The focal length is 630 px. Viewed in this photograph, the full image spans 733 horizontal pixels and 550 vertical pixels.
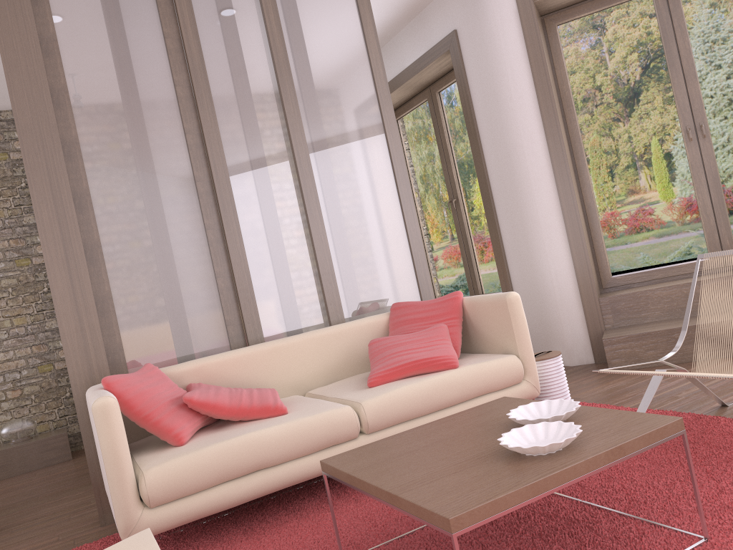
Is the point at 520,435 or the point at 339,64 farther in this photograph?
the point at 339,64

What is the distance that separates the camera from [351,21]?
4.36 m

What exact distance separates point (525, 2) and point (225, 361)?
3.45 metres

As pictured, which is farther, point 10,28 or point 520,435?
point 10,28

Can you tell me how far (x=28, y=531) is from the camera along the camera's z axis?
3.59 m

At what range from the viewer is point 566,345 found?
489 centimetres

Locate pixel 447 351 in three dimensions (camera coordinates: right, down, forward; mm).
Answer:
(426, 404, 3332)

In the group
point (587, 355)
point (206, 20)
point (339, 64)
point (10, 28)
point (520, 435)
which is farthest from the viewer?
point (587, 355)

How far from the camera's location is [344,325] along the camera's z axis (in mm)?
3859

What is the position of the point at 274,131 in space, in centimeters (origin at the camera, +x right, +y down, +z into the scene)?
(-59, -93, 409)

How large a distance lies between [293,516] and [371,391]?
0.70 meters

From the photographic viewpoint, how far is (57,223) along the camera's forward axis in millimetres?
3424

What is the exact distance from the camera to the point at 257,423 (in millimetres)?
2952

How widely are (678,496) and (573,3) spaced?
4042mm

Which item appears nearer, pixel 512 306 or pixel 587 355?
pixel 512 306

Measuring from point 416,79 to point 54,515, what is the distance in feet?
15.3

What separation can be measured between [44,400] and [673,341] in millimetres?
5299

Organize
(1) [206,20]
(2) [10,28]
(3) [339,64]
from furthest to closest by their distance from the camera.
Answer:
(3) [339,64] → (1) [206,20] → (2) [10,28]

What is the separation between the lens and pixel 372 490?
190 cm

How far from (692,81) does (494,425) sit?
12.2ft

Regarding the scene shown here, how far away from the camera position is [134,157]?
3.75 meters

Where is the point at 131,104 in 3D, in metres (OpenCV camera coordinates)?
(-1.40, -1.01, 3.77)

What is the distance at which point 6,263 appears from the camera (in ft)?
19.0
